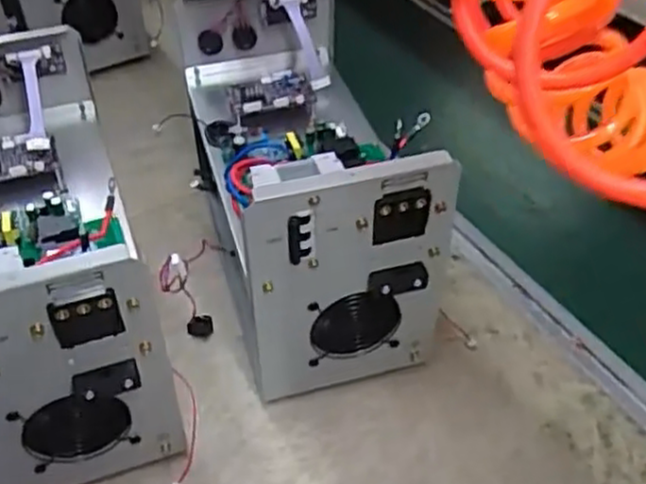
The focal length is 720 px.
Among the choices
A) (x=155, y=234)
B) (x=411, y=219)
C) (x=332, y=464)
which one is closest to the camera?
(x=411, y=219)

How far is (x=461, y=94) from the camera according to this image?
4.477 feet

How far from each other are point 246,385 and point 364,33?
0.840m

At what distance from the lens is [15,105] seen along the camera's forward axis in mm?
766

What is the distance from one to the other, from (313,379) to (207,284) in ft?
0.731

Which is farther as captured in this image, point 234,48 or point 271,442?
point 234,48

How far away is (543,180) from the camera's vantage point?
98.1 cm

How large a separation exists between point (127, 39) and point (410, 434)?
2.683ft

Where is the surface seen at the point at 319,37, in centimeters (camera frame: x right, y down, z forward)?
(-0.4, -24.7, 87.1)

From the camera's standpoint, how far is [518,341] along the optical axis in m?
0.792

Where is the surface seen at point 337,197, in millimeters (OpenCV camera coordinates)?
(11, -35, 563)

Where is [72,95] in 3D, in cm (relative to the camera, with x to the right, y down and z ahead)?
(-27.7, -16.2, 78.7)

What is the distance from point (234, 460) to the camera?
689 millimetres

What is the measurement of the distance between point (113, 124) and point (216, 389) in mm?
519

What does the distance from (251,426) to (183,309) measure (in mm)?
161

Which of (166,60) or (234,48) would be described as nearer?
(234,48)

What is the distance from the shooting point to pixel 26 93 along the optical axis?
75.5cm

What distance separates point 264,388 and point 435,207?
0.820 feet

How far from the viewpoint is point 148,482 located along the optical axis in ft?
2.183

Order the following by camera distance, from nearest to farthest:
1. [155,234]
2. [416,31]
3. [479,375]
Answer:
[479,375] < [155,234] < [416,31]

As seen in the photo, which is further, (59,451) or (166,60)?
(166,60)

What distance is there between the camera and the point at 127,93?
1.137 m

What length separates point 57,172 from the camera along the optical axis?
2.336 ft
